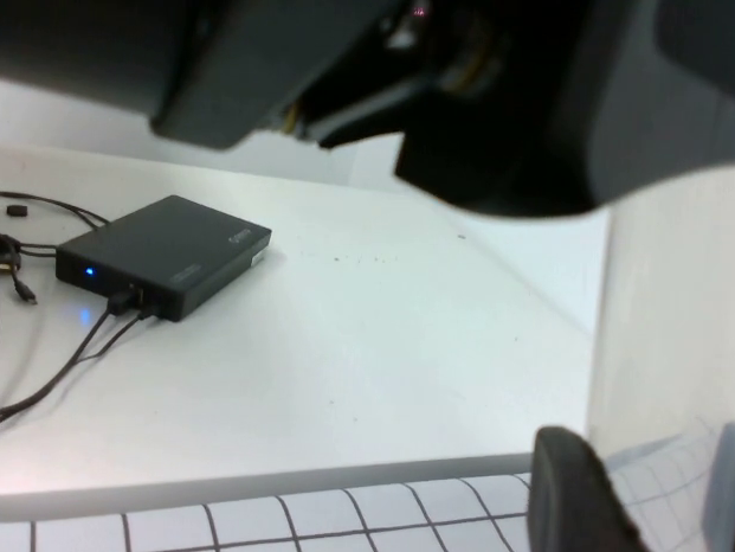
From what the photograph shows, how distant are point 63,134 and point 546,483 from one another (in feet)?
2.834

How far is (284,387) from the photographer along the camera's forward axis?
496 mm

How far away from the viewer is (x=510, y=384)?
0.583 m

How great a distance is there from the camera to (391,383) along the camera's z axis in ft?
1.767

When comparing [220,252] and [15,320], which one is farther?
[220,252]

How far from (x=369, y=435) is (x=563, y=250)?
0.377 meters

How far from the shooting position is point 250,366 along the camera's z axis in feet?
1.673

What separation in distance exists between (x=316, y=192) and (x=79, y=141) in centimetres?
28.8

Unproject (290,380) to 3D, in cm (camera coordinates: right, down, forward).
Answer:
(-5.5, 7.5, 50.7)

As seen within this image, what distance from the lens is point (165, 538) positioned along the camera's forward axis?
13.47 inches

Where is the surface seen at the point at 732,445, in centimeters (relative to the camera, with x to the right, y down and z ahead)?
(5.6, 2.6, 11.1)

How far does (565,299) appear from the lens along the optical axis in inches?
29.75

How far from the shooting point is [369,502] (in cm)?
39.7

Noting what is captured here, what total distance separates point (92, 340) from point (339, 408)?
0.175 meters

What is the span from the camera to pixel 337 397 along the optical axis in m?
0.502

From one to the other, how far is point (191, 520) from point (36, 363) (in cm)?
17.0

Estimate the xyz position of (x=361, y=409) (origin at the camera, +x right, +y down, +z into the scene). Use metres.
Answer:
(-0.004, 0.093, 0.497)

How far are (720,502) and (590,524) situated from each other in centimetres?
4.4

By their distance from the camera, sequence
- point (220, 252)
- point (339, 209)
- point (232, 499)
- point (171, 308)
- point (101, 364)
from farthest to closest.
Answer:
1. point (339, 209)
2. point (220, 252)
3. point (171, 308)
4. point (101, 364)
5. point (232, 499)

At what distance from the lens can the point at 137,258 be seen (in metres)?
0.560

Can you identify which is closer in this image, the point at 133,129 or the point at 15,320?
the point at 15,320

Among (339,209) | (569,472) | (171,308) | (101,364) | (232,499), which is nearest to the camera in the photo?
(569,472)

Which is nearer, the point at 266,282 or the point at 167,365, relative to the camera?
the point at 167,365
